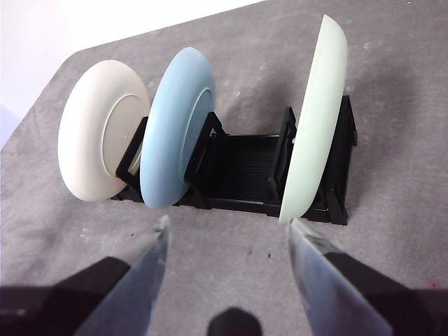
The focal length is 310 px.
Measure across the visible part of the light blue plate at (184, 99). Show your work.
Real size: about 18.3 cm
Opposite edges: (150, 207), (200, 53)
Apparent size = sqrt((200 - 150)^2 + (207 - 53)^2) = 162 px
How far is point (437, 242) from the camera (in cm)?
30.2
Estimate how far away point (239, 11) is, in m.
0.692
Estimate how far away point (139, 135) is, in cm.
47.9
